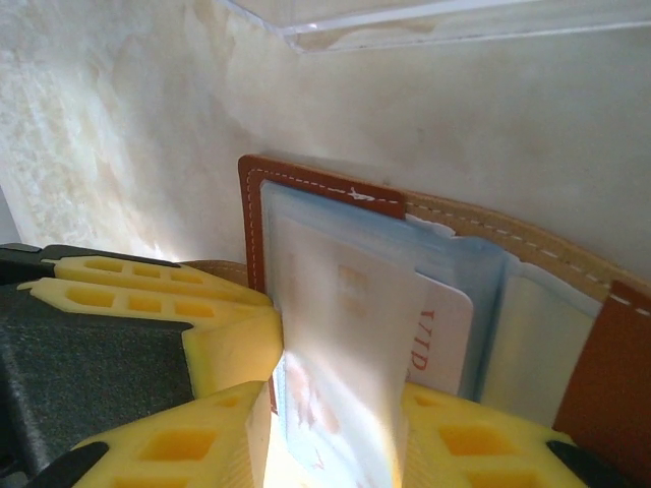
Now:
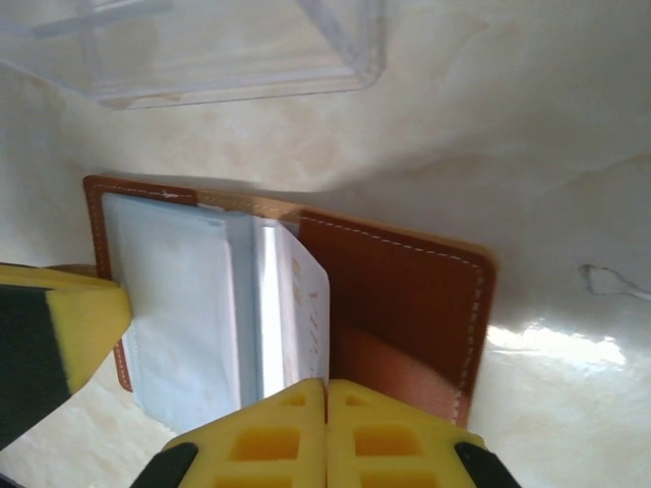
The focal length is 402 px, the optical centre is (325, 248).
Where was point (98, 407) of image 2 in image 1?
hidden
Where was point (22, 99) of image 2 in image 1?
[184, 40]
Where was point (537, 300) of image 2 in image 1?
out of view
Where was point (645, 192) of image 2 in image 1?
out of view
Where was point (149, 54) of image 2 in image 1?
out of view
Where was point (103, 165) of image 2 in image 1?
[278, 135]
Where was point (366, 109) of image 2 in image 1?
out of view
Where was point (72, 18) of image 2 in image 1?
out of view
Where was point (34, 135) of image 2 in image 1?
[193, 89]
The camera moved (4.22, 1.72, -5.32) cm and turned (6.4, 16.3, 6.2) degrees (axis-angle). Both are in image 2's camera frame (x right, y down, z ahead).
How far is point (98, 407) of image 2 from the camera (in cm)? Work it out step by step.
Same point in image 1: hidden, so can't triangulate
Depth: about 21.7 cm
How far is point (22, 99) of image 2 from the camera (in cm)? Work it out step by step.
Same point in image 1: (184, 40)
Lens distortion: small
Without the rotation = (184, 40) rotated by (-6.4, -16.3, -6.2) degrees = (26, 90)
Shift in y = 90 - 99 = -9 px, too small to triangulate
Depth: about 16.8 cm
